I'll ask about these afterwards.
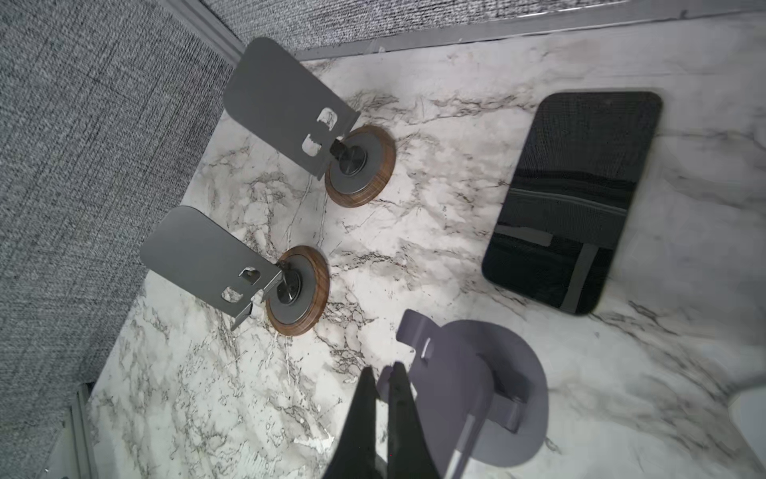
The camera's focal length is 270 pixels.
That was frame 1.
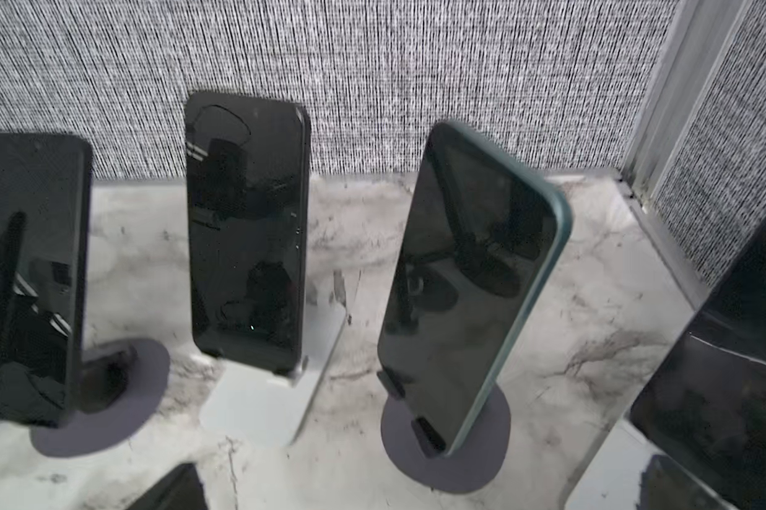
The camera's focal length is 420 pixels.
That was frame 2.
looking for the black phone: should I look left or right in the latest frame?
Left.
